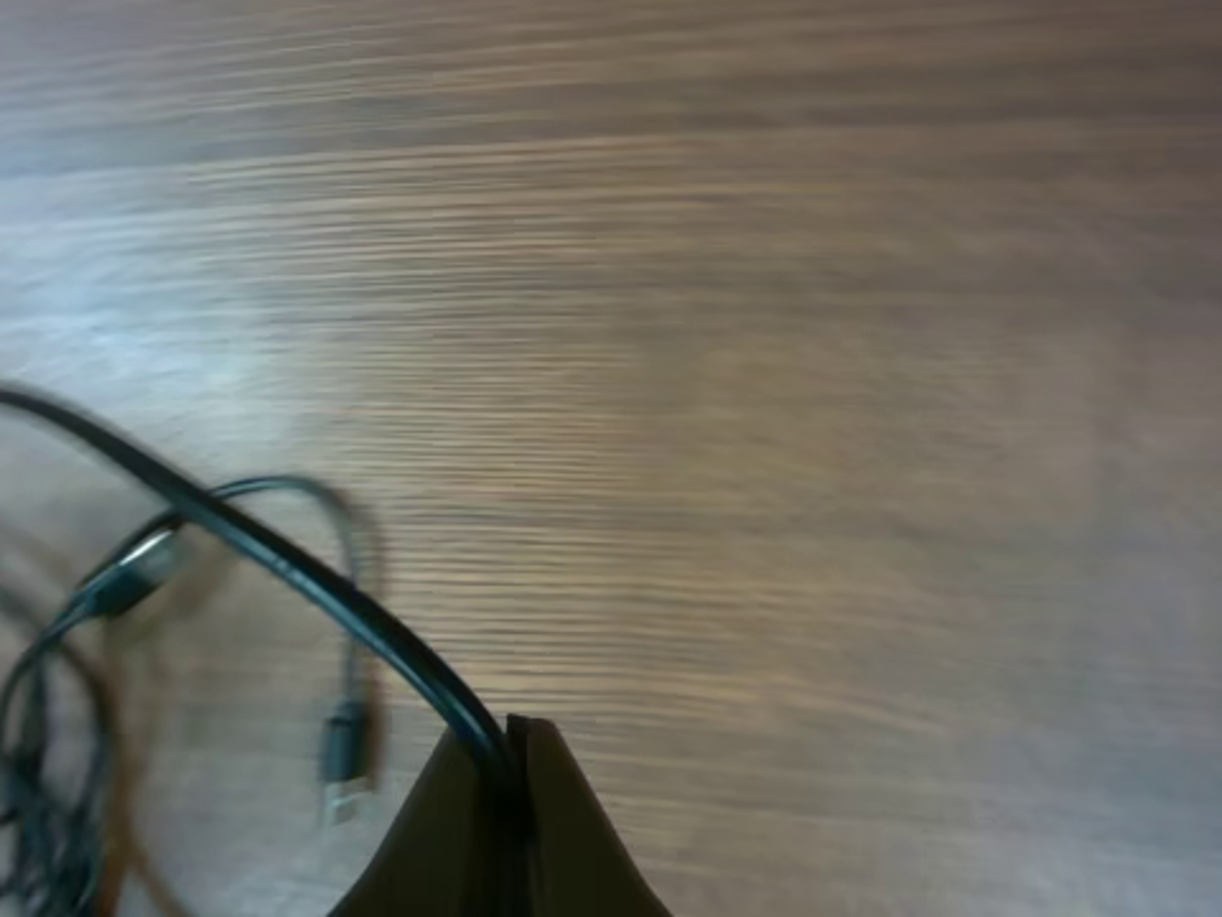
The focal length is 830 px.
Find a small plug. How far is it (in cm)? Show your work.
Pixel: (347, 729)
Endpoints: (346, 701), (346, 816)
Size in the image = 816 - 701 = 115 px
Physical size ~ 3.4 cm
Distance from the camera = focal length * physical size / size in the image = 830 * 3.4 / 115 = 24.5 cm
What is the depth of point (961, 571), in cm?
20.0
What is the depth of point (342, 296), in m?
0.225
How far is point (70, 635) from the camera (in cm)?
25.0
